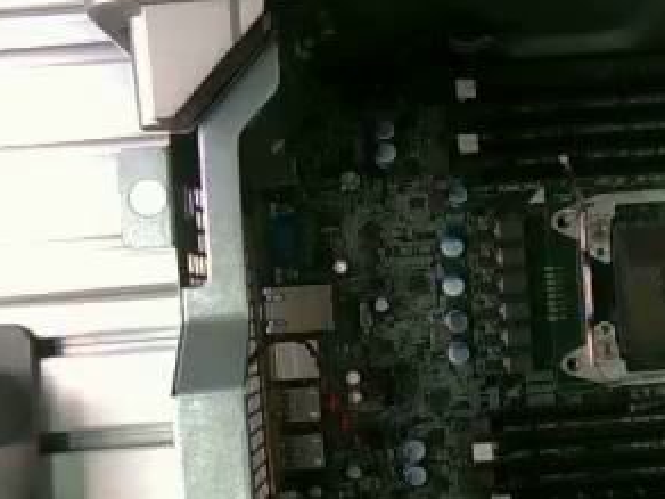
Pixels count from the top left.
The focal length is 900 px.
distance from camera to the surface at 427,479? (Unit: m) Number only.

0.344

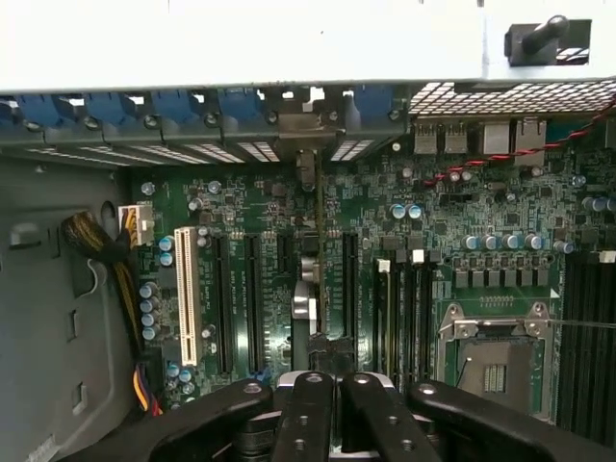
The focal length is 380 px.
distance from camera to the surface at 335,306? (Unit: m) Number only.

0.243

